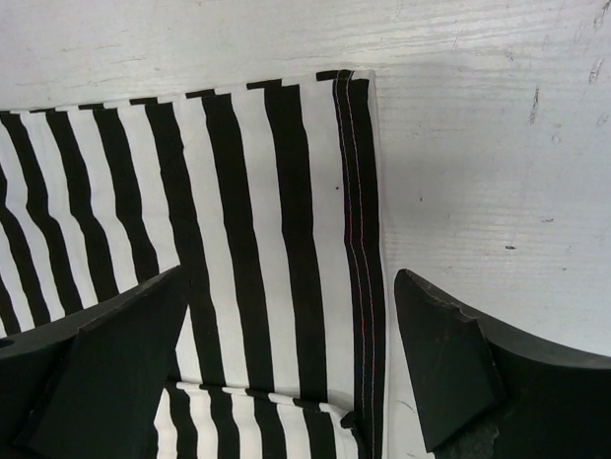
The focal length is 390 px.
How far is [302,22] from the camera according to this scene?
0.19 metres

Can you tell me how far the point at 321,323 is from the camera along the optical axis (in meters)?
0.24

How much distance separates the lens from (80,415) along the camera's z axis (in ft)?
0.26

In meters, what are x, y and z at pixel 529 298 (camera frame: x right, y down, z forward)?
(0.119, 0.037, 0.202)

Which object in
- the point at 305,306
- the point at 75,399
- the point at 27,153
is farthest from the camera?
the point at 27,153

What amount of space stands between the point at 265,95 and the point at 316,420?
8.60 inches

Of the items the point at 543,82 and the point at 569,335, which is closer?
the point at 543,82

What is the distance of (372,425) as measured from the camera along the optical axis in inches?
10.10

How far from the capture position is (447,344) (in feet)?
0.31

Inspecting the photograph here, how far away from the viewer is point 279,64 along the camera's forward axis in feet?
0.65

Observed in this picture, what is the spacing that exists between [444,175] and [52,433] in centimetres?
18.2

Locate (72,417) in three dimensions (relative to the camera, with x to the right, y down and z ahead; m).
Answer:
(-0.047, 0.038, 0.076)

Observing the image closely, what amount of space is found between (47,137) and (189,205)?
10.9 centimetres

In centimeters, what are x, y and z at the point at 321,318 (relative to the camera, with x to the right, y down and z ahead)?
(1.0, 5.6, 24.1)

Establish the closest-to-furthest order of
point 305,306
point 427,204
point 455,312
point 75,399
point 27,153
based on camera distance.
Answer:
point 75,399 < point 455,312 < point 427,204 < point 305,306 < point 27,153

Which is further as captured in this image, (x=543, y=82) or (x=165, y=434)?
(x=165, y=434)

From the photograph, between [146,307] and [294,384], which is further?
[294,384]

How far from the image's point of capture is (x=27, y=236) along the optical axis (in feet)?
0.95

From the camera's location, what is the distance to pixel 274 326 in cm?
25.4

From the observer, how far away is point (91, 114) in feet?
0.78

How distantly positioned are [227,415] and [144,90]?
0.23 m

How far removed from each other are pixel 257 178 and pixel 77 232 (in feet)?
0.49
